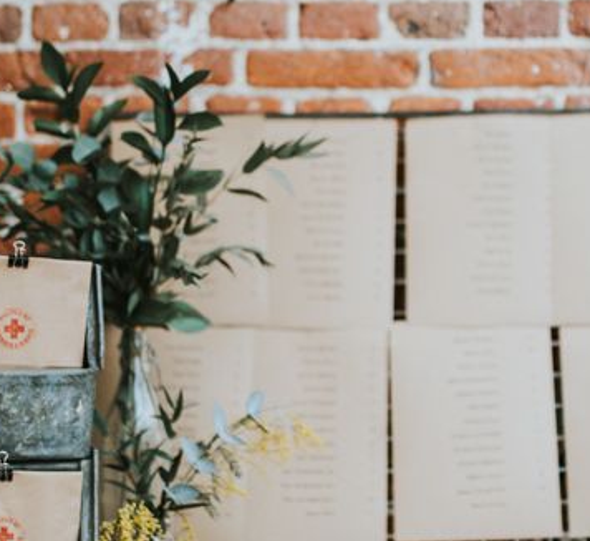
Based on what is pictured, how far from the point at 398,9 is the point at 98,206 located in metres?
0.70

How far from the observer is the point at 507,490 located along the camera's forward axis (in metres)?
1.85

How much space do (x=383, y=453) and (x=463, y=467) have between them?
14 centimetres

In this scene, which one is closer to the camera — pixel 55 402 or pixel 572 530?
pixel 55 402

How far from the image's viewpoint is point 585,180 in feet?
6.22

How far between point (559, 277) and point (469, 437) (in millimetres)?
332

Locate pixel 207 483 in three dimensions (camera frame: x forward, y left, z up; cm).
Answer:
(176, 15, -37)

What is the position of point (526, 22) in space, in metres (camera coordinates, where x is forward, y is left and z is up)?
(1.92, -0.42, 0.45)

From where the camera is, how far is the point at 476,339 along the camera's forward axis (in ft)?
6.12

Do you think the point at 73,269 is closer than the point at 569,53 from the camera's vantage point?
Yes

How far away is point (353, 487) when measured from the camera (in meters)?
1.83

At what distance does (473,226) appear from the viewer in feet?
6.17

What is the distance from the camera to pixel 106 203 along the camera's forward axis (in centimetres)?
153

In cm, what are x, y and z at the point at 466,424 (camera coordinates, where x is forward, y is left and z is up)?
(185, -31, -28)

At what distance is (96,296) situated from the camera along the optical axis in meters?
1.42

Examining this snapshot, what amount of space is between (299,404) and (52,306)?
599 mm

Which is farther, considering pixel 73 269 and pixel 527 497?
pixel 527 497

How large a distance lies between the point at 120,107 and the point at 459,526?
949 mm

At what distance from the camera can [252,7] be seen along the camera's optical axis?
188cm

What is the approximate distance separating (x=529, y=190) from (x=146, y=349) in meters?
0.76

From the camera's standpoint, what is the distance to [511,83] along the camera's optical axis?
193cm
